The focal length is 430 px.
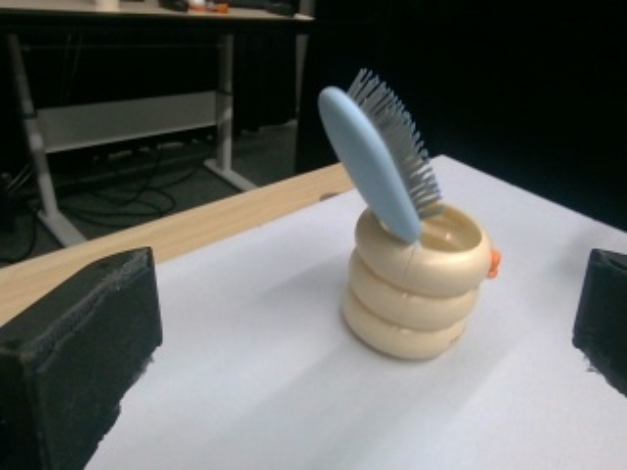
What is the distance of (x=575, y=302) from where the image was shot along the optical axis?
42.2cm

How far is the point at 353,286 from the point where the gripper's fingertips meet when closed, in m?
0.214

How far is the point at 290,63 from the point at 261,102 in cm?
28.4

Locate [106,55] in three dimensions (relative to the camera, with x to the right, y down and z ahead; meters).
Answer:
(-0.759, -0.659, 1.583)

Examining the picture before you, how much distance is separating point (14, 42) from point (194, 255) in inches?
47.35

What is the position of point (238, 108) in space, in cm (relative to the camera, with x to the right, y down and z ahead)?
(-40.4, -68.1, 230.4)

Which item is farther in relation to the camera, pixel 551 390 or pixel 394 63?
pixel 394 63

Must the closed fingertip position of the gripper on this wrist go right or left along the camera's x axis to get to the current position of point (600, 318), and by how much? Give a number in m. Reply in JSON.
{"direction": "right", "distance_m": 0.042}

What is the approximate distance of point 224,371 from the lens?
11.81 inches

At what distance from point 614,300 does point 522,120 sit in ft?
4.612

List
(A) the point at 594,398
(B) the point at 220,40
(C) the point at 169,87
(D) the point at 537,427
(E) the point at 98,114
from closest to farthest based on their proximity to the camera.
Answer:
(D) the point at 537,427, (A) the point at 594,398, (E) the point at 98,114, (B) the point at 220,40, (C) the point at 169,87

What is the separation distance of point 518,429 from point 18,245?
157.0 cm

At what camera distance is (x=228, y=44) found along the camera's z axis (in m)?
1.663

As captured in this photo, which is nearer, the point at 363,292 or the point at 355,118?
the point at 355,118

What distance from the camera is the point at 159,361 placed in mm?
301

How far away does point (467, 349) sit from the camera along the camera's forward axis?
34.8 cm

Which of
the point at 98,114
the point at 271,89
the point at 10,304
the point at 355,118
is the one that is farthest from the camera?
the point at 271,89

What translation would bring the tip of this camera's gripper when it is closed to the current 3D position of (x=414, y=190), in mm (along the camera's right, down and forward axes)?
(46, -33, 136)

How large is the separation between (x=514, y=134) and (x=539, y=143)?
0.282 ft

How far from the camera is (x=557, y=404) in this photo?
311 mm

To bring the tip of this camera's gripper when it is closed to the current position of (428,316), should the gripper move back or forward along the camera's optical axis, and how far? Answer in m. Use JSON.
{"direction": "forward", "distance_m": 0.183}

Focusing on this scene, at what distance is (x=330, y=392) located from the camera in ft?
0.970

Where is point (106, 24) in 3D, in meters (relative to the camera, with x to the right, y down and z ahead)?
(-0.436, -0.445, 0.909)

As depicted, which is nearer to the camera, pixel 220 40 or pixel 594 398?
pixel 594 398

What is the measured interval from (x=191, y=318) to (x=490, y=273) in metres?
0.230

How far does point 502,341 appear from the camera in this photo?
1.183 feet

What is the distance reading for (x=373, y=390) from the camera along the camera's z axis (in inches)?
11.86
